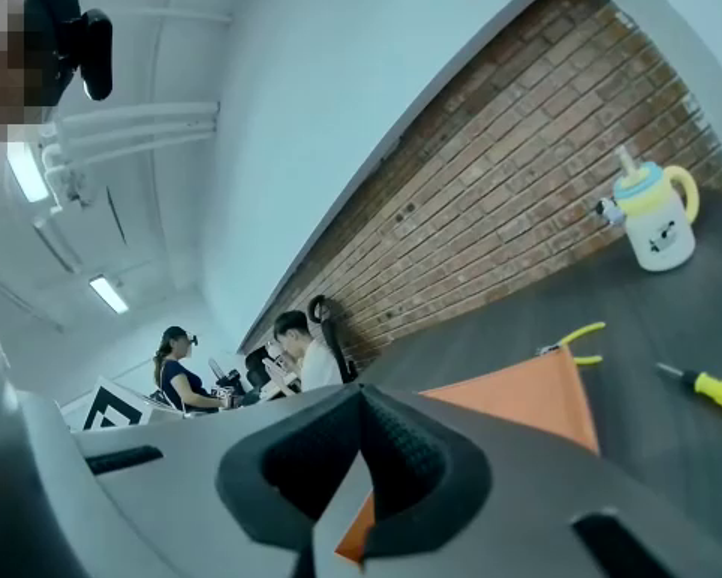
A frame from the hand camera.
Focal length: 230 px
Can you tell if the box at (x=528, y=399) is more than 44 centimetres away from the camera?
no

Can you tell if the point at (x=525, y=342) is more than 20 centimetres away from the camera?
yes

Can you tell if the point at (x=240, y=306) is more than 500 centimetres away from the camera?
no

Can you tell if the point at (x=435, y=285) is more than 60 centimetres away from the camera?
yes

